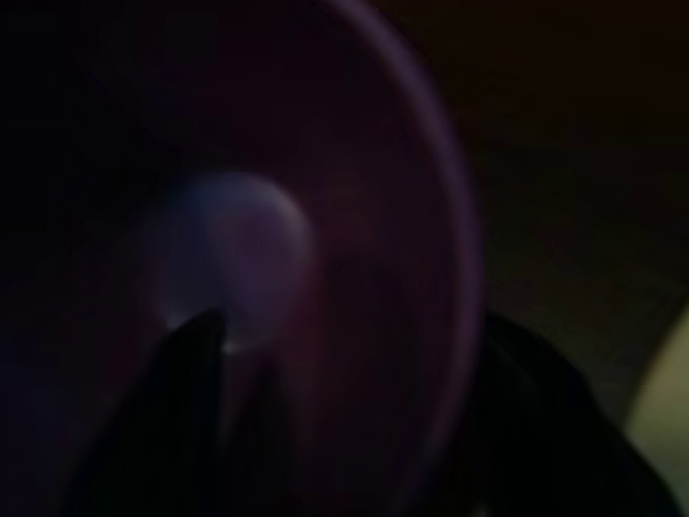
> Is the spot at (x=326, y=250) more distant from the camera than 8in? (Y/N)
N
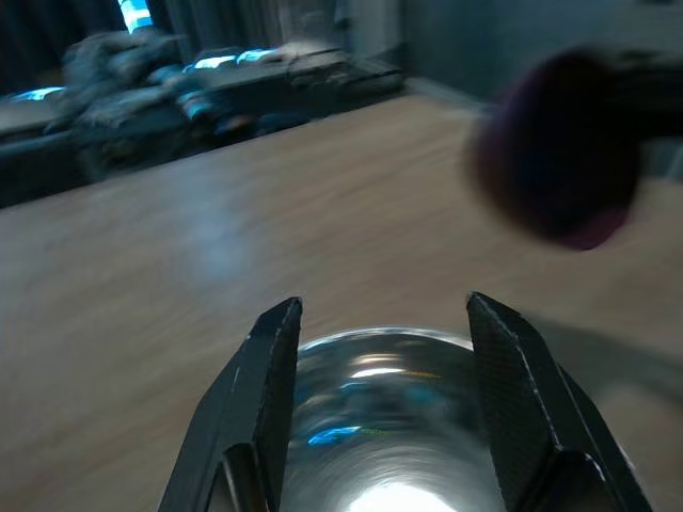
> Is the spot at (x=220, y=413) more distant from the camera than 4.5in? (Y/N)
N
